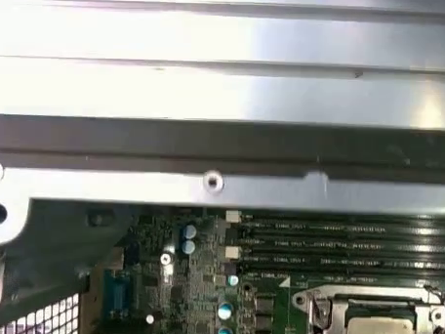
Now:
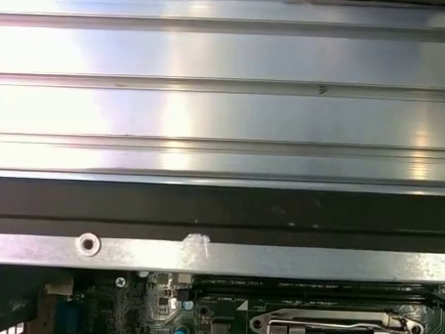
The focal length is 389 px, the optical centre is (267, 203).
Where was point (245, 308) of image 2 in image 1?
[287, 284]
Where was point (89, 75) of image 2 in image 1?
[130, 59]
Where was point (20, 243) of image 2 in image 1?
[146, 181]
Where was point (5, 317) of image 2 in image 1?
[65, 287]
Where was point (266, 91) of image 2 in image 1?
[304, 74]
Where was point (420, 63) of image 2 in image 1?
out of view
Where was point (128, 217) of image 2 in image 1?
[250, 155]
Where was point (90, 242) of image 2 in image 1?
[213, 180]
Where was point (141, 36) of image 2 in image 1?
[180, 21]
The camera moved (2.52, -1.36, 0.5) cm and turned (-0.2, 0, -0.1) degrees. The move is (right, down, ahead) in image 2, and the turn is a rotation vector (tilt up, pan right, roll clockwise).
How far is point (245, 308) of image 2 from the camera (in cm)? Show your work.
In image 1: (287, 284)
Lens distortion: small
Corrected for the turn = (287, 284) rotated by (0.2, 0, 0.1) degrees = (287, 283)
Disparity in x = 287 - 245 = 42 px
Pixels from centre = 287 - 267 = 20 px
Depth = (focal length * move right - pixels from centre * move ahead) / disparity = (389 * 2.52 - 20 * 0.5) / 42 = (980.28 - 10) / 42 = 970.28 / 42 = 23.1 cm
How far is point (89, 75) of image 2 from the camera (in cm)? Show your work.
In image 1: (130, 59)
Lens distortion: small
Corrected for the turn = (130, 59) rotated by (0.2, 0, 0.1) degrees = (130, 57)
Disparity in x = 130 - 89 = 41 px
Pixels from centre = 130 - 267 = -137 px
Depth = (focal length * move right - pixels from centre * move ahead) / disparity = (389 * 2.52 - (-137) * 0.5) / 41 = (980.28 - (-68.5)) / 41 = 1048.78 / 41 = 25.6 cm
